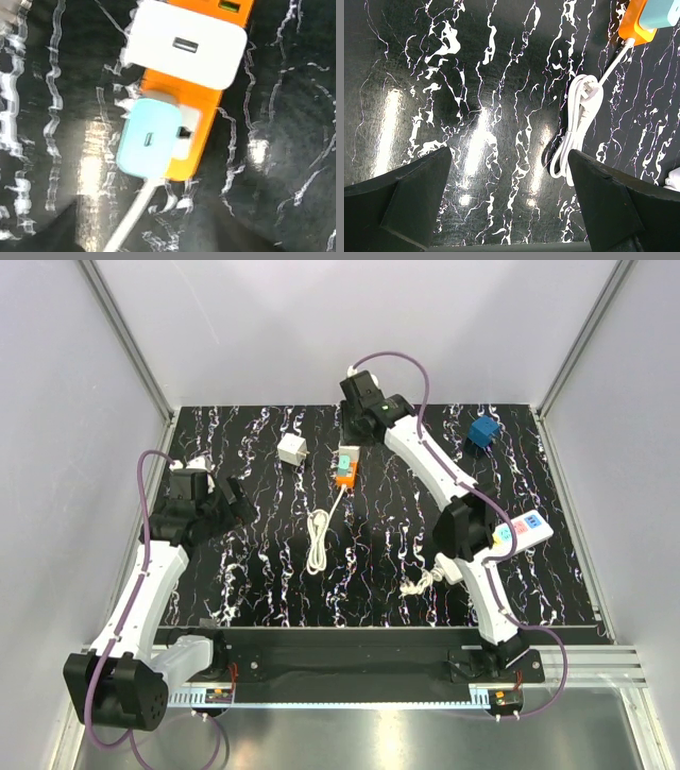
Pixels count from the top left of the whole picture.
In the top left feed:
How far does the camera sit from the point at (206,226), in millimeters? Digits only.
300
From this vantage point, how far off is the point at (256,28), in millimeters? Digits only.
281
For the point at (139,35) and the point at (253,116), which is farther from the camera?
point at (253,116)
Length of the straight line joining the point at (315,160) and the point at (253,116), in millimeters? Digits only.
51
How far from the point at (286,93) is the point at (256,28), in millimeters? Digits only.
47
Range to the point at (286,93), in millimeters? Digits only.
283
